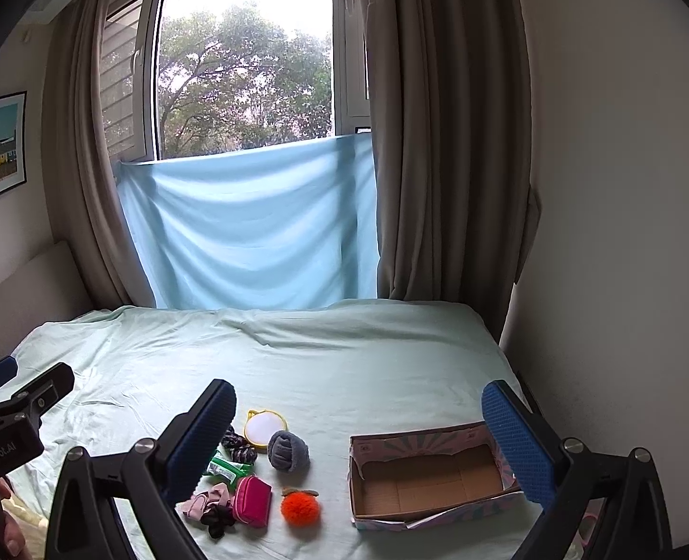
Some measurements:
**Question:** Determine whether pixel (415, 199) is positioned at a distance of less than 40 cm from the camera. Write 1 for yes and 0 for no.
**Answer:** 0

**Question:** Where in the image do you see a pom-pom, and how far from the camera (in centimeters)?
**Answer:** (300, 508), 39.6 cm

